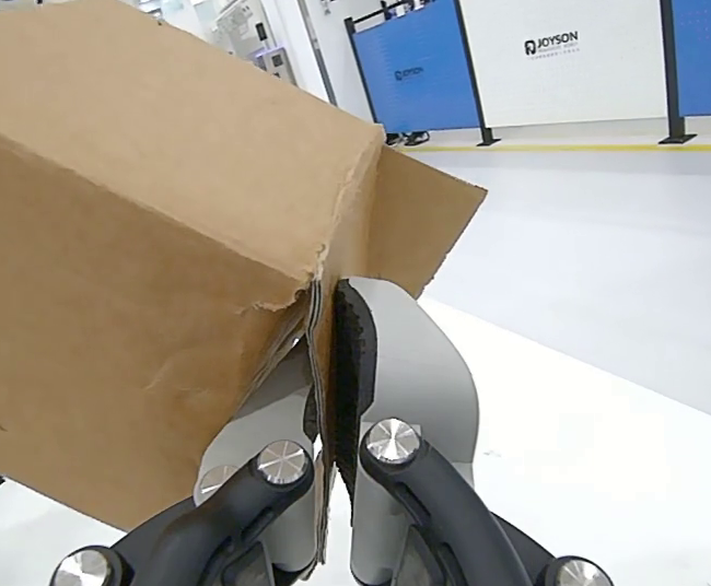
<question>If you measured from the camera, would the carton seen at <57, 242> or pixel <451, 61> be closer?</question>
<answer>The carton seen at <57, 242>.</answer>
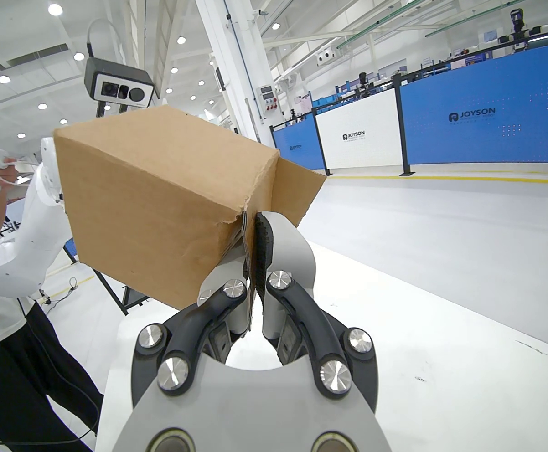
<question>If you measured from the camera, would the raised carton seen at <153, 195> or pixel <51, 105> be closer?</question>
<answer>The raised carton seen at <153, 195>.</answer>
